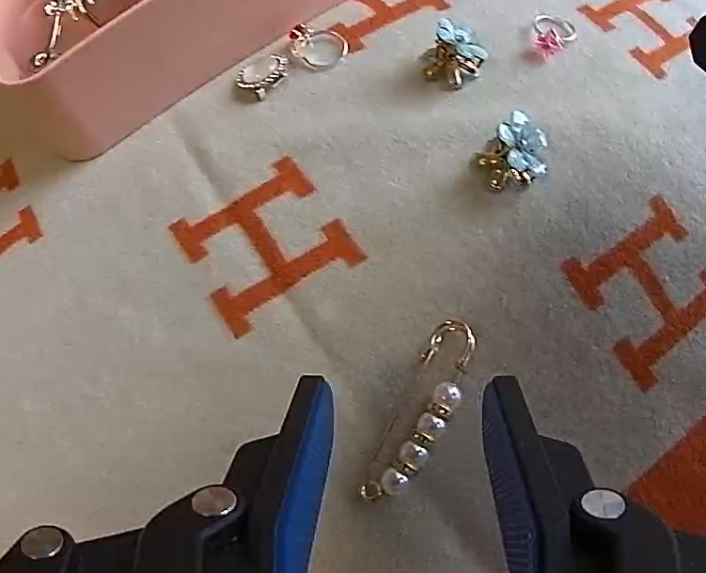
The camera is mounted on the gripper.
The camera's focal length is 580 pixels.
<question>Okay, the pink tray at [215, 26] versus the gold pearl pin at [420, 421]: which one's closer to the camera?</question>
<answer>The gold pearl pin is closer to the camera.</answer>
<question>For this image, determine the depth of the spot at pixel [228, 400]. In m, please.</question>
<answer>Around 0.16 meters.</answer>
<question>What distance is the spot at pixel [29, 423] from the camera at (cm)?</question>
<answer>I'd estimate 16 centimeters.</answer>
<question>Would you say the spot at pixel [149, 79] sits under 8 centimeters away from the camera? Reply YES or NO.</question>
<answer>NO</answer>
